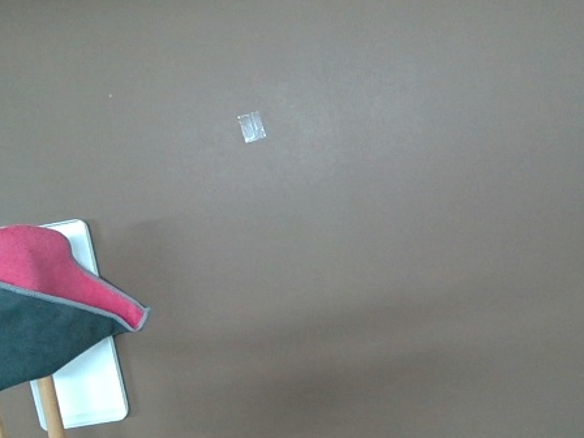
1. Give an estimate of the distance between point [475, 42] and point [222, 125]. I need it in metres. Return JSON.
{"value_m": 0.290}
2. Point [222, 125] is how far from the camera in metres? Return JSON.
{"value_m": 0.574}
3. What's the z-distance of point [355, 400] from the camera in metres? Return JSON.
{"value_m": 0.576}
